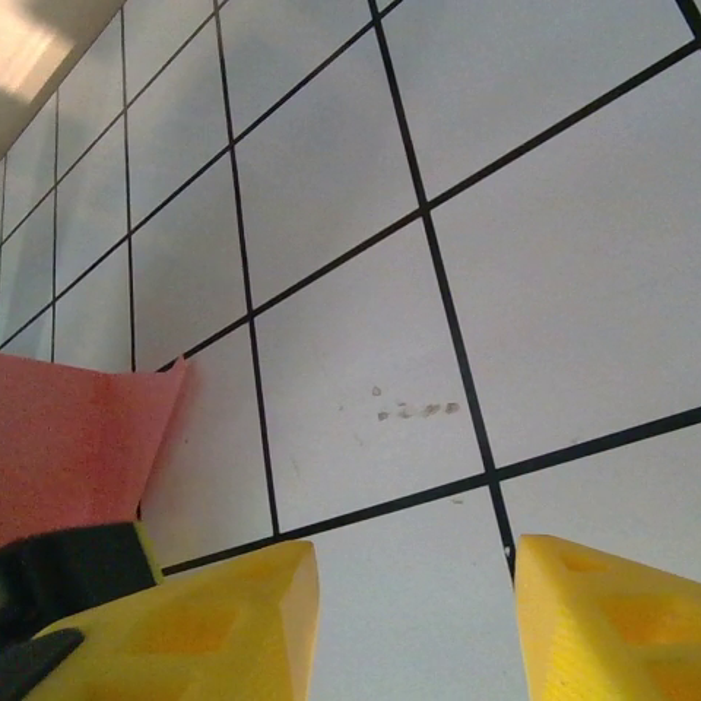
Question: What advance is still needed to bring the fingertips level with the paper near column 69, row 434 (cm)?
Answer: Still 19.2 centimeters.

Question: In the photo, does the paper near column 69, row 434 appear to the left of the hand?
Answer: Yes

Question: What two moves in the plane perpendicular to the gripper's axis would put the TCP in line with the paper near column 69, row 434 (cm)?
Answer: Go 18.3 centimeters to the left and 10.5 centimeters down.

